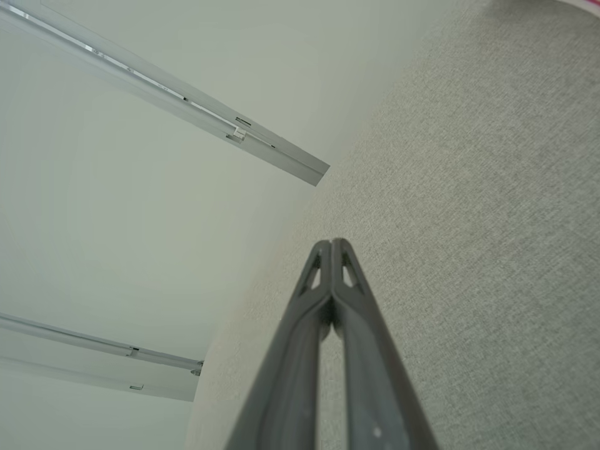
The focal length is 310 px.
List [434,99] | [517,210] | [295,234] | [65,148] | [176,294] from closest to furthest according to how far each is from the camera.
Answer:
1. [517,210]
2. [434,99]
3. [295,234]
4. [65,148]
5. [176,294]

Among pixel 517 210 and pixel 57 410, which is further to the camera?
pixel 57 410

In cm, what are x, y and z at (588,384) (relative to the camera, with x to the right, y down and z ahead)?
(11.3, 6.3, 11.0)

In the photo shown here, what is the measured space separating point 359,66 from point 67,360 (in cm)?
128.8

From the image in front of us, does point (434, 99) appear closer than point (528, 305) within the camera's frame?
No

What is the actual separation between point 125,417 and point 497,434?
3.705 feet

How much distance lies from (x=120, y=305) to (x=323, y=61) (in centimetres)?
102.3

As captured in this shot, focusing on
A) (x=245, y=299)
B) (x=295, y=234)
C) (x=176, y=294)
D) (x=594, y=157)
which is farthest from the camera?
(x=176, y=294)

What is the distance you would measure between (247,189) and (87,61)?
1.370 ft

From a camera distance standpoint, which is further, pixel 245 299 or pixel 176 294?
pixel 176 294

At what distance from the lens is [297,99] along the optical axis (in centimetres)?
68.6

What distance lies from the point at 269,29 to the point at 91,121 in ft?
1.455

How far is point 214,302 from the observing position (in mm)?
1121

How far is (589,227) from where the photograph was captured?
127 millimetres

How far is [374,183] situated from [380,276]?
0.328 ft

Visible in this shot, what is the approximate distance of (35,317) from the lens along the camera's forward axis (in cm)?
112.2

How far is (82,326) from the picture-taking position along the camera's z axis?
45.94 inches

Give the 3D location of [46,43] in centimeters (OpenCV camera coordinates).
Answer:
(-48.7, -34.9, 60.3)

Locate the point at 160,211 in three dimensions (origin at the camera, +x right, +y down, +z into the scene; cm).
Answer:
(-37.9, -3.7, 87.2)

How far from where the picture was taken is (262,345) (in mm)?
383

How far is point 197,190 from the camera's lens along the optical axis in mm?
832

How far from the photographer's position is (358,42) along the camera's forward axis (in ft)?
2.006

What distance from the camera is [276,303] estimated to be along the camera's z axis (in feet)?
1.289
